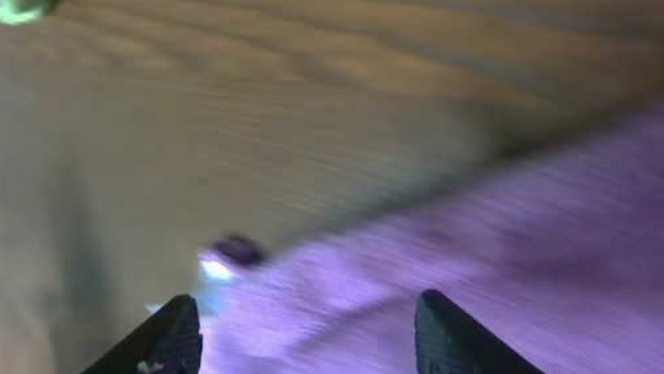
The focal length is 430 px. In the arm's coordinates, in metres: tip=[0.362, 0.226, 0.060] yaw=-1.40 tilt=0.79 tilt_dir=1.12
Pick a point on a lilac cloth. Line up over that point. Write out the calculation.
Lilac cloth: at (575, 249)
Spot straight below the gripper: (427, 270)
Offset right in the image ≈ 0.044 m
Offset up in the image ≈ 0.012 m
Image right, in the arm's axes = (cos(yaw), sin(yaw)) = (cos(-1.40), sin(-1.40)) = (0.170, -0.985)
Image up, in the arm's axes = (-sin(yaw), cos(yaw)) = (0.985, 0.170)
Move = offset right × image right + offset up × image up = 0.044 × (0.170, -0.985) + 0.012 × (0.985, 0.170) = (0.019, -0.041) m
New position = tip + move = (0.362, 0.226) + (0.019, -0.041) = (0.381, 0.185) m
Distance to move = √(0.019² + (-0.041)²) = 0.045 m
Lined up before moving (within 0.02 m)? 0.045 ≥ 0.02, so no
